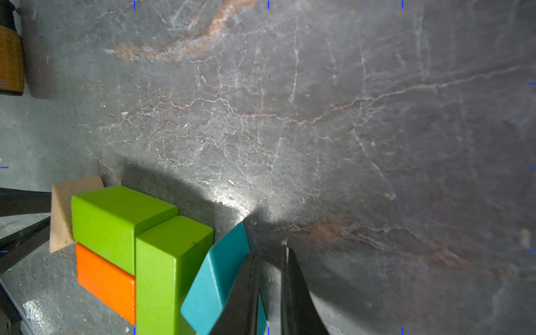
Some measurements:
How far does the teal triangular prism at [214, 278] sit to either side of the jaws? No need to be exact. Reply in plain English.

27 mm to the left, roughly.

